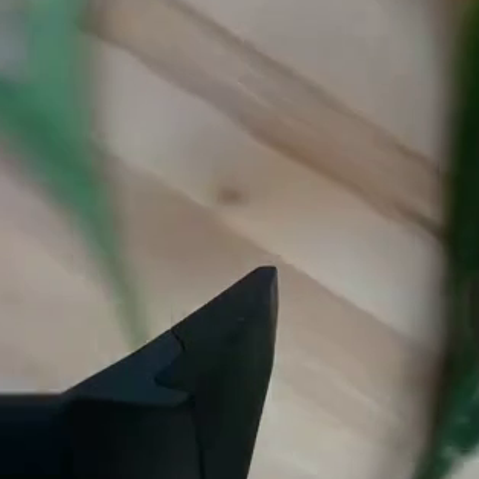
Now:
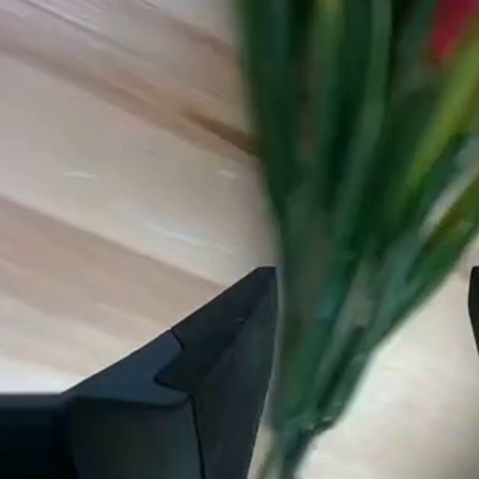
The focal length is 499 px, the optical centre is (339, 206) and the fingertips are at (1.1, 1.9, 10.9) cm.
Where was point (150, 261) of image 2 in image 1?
[361, 312]
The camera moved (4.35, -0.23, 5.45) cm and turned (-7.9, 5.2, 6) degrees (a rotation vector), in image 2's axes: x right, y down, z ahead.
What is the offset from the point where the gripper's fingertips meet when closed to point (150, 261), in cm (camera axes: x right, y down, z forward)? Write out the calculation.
Match in image 1: (361, 312)
Lens distortion: small
Corrected for the turn = (361, 312) rotated by (7.9, -5.2, -6) degrees = (323, 241)
Shift in x = 323 - 150 = 173 px
Pixels from centre = 323 - 339 = -16 px
Depth = (focal length × move right - pixels from centre × move ahead) / shift = (499 × 4.35 - (-16) × 5.45) / 173 = (2170.65 - (-87.2)) / 173 = 2257.85 / 173 = 13.1 cm
Right of the camera = (x - centre x) × depth / focal length = (150 - 339) × 13.1 / 499 = -5.0 cm
Down from the camera = (y - centre y) × depth / focal length = (261 - 206) × 13.1 / 499 = 1.4 cm
Offset = (right, down, depth) - fingertips = (-5.0, 1.4, 13.1) - (1.1, 1.9, 10.9) = (-6.1, -0.5, 2.2) cm
Would the fingertips close on that exact spot? no
